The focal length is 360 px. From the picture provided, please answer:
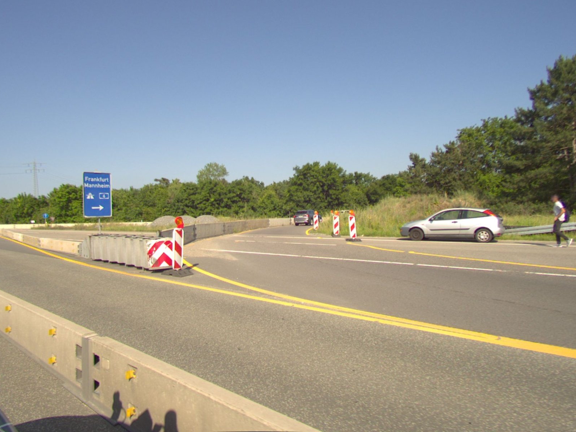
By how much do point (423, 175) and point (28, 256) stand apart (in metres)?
40.1

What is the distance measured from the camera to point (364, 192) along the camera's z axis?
73.0 meters

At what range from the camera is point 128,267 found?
10.5 metres

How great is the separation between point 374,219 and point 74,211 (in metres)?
67.6

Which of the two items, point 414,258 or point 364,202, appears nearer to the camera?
point 414,258

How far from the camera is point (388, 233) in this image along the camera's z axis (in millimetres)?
20122

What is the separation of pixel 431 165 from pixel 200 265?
1493 inches

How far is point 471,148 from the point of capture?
4098 centimetres

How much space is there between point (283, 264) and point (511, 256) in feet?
20.4

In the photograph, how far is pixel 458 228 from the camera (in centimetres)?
1582

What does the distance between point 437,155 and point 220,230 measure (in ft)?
97.6

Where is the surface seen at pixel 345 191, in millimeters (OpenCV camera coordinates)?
(11148, -4705, 71341)

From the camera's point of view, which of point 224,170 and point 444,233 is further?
point 224,170

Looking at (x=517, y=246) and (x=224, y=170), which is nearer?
(x=517, y=246)

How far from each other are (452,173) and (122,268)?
138 feet

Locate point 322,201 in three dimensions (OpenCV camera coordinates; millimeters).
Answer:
(6225, -2590, 67909)

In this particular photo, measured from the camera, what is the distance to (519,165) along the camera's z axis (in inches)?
1122

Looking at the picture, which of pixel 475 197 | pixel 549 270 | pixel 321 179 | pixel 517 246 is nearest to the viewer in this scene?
pixel 549 270

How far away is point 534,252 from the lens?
11289mm

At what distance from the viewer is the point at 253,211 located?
68614 mm

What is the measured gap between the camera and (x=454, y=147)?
41926mm

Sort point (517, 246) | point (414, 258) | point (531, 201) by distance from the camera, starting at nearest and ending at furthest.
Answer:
point (414, 258) → point (517, 246) → point (531, 201)

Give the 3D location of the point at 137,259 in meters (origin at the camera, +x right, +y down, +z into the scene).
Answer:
(-4.34, 1.22, 10.04)
